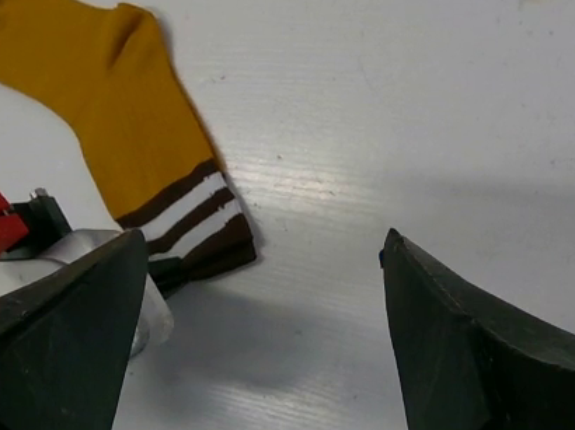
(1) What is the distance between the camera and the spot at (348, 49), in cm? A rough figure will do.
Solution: 32
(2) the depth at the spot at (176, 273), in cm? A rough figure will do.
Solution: 32
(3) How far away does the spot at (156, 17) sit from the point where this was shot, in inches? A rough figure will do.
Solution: 15
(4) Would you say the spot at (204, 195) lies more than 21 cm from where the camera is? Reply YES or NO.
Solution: YES.
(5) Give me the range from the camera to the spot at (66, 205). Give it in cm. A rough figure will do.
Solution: 37
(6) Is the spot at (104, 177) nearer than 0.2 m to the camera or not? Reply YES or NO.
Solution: NO.
